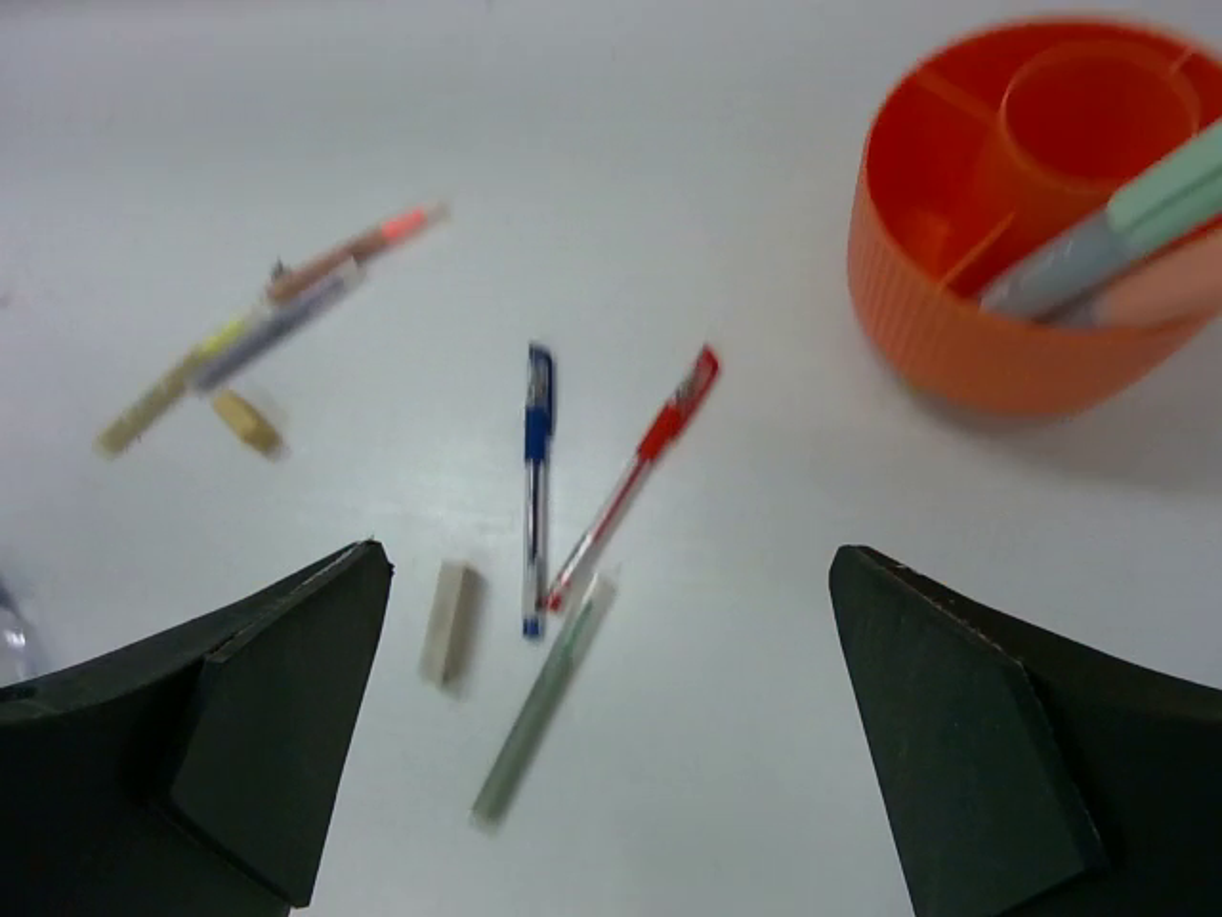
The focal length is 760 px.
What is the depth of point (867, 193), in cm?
29.4
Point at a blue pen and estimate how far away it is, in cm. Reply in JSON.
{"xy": [541, 400], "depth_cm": 39.1}
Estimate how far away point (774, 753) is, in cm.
31.6
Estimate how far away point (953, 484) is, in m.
0.344
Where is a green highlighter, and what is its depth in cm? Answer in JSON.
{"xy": [1173, 199], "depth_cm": 22.3}
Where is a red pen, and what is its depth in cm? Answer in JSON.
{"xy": [690, 396], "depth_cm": 38.0}
